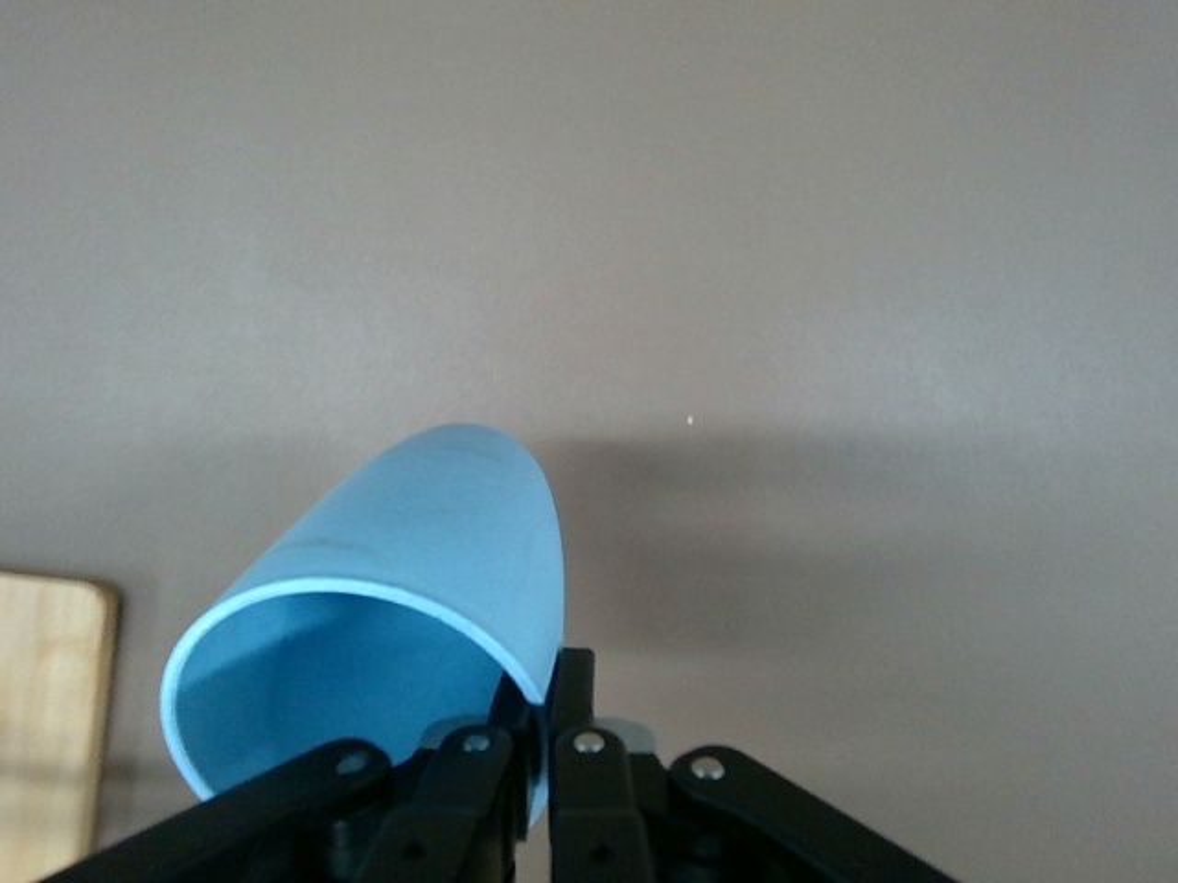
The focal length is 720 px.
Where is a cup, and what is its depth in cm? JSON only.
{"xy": [378, 626], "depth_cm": 20.0}
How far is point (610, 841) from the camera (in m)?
0.090
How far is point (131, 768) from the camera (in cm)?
35.4
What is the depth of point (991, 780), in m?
0.394
